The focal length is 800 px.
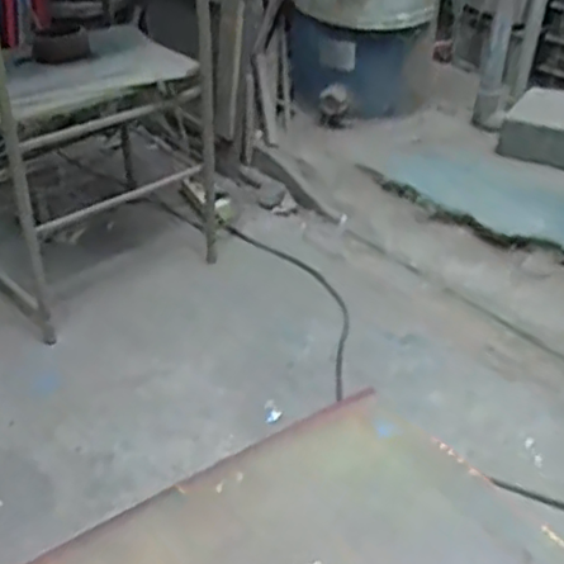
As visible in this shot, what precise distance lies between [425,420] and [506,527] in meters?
0.533

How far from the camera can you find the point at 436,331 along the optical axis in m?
1.383

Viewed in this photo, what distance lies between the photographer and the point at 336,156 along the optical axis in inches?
71.17

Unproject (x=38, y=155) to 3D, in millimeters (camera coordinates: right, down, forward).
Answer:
(-473, -246, 1532)

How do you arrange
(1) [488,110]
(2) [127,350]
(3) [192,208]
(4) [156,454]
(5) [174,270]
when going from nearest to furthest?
(4) [156,454] < (2) [127,350] < (5) [174,270] < (3) [192,208] < (1) [488,110]

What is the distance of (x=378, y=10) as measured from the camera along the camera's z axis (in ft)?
5.863

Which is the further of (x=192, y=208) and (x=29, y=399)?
(x=192, y=208)

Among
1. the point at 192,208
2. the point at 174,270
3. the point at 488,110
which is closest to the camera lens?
the point at 174,270

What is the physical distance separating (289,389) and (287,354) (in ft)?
0.250

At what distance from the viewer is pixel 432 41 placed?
1893mm

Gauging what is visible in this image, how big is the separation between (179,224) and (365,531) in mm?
1060

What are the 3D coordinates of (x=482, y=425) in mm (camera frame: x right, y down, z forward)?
(295, 212, 1204)

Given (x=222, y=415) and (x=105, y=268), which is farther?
(x=105, y=268)

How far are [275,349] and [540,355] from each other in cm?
43.3

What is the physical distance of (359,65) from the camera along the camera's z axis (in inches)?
73.14

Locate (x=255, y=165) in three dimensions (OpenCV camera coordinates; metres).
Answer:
(-0.061, -0.263, 1.810)

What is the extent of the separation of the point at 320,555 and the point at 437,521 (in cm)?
10.6

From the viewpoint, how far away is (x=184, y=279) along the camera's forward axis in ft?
4.894

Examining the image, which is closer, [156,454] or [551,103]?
[156,454]

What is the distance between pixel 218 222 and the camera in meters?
1.550

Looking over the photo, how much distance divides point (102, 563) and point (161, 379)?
0.655m

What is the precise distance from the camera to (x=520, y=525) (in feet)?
2.233

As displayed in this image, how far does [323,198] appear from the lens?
172.7 centimetres
